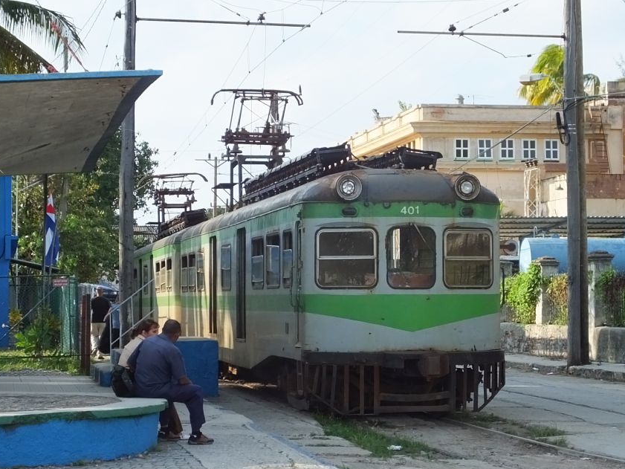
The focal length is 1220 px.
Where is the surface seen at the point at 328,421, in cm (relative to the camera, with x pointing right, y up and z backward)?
(19, -233, -1513)

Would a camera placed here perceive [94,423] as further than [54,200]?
No

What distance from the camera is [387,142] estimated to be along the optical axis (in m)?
64.7

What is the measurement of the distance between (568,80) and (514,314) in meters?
10.6

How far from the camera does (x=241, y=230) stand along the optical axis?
1845 centimetres

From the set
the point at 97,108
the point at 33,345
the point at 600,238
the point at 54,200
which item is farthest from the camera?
the point at 54,200

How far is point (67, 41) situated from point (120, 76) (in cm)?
1238

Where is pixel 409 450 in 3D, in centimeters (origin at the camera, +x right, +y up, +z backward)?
(99, -219, -1235)

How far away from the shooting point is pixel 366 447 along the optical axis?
12.6m

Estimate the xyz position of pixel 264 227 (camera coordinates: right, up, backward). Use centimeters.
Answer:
(-66, 10, -1692)

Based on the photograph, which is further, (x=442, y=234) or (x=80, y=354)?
(x=80, y=354)

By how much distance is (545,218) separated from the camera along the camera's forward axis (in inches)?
1768

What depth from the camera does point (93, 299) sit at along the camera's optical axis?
28.9m

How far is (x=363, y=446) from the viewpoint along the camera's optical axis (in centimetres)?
1262

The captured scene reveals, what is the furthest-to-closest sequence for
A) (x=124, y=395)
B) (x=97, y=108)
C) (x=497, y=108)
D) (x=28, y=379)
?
(x=497, y=108) > (x=28, y=379) > (x=97, y=108) > (x=124, y=395)

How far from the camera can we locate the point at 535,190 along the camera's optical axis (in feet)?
188

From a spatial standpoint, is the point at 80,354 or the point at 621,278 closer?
the point at 80,354

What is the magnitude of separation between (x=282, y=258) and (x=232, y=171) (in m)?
10.1

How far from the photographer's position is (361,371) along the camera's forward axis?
14523 millimetres

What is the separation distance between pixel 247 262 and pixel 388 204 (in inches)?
146

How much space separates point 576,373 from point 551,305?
6094 millimetres

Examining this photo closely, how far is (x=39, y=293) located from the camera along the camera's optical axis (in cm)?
2774

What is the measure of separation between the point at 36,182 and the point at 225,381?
22284 millimetres
